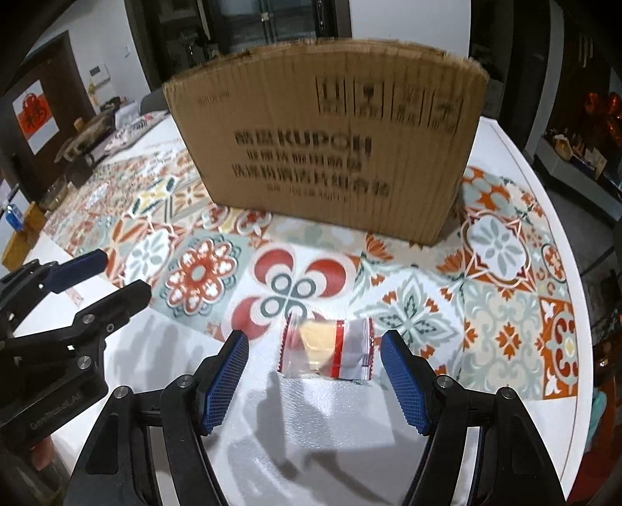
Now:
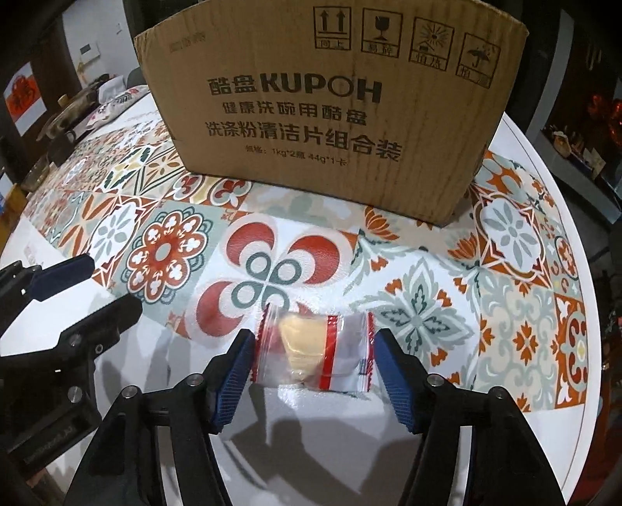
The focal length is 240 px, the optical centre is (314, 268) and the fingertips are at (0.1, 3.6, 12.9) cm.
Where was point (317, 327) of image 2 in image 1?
[328, 329]
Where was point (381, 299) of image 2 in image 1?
[379, 307]
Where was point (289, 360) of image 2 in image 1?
[307, 355]
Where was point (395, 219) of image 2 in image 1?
[391, 242]
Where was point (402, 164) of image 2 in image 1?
[392, 199]
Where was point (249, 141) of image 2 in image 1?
[270, 181]
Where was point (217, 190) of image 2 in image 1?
[242, 221]
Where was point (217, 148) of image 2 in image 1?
[242, 186]
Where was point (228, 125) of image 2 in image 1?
[251, 168]
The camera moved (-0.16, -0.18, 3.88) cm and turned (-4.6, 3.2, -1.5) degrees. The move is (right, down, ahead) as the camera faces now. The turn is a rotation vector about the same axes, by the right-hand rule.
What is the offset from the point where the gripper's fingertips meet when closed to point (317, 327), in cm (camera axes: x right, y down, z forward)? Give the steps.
Same point in image 1: (328, 329)
Lens distortion: small
Without the rotation = (328, 329) rotated by (4.6, -3.2, 1.5) degrees = (313, 309)
Shift in y = 309 - 327 = -18 px
Pixels from centre = 309 - 268 = 41 px
Depth = (focal length * move down - pixels from centre * move ahead) / shift = (240 * (-0.18) - 41 * 3.88) / (-18) = (-43.2 - 159.08) / (-18) = -202.28 / (-18) = 11.2 cm
Right of the camera = (x - centre x) * depth / focal length = (317 - 314) * 11.2 / 240 = 0.1 cm
Down from the camera = (y - centre y) * depth / focal length = (327 - 268) * 11.2 / 240 = 2.8 cm
From the fingertips = (right, down, depth) - fingertips = (0.1, 2.8, 11.2) - (0.1, 3.6, 12.9) = (0.0, -0.8, -1.7) cm
If I closed now, would that point be between the fingertips? maybe
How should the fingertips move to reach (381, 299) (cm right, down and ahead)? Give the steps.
Same point in image 1: (379, 307)
Lens distortion: small
Without the rotation = (379, 307) rotated by (4.6, -3.2, 1.5) degrees = (363, 289)
Shift in x = 363 - 381 = -18 px
Pixels from centre = 363 - 314 = 49 px
Depth = (focal length * move right - pixels from centre * move ahead) / shift = (240 * (-0.16) - 49 * 3.88) / (-18) = (-38.4 - 190.12) / (-18) = -228.52 / (-18) = 12.7 cm
Right of the camera = (x - centre x) * depth / focal length = (381 - 314) * 12.7 / 240 = 3.5 cm
Down from the camera = (y - centre y) * depth / focal length = (299 - 268) * 12.7 / 240 = 1.6 cm
From the fingertips = (right, down, depth) - fingertips = (3.5, 1.6, 12.7) - (0.1, 3.6, 12.9) = (3.4, -2.0, -0.2) cm
If I closed now, would that point be between the fingertips? no
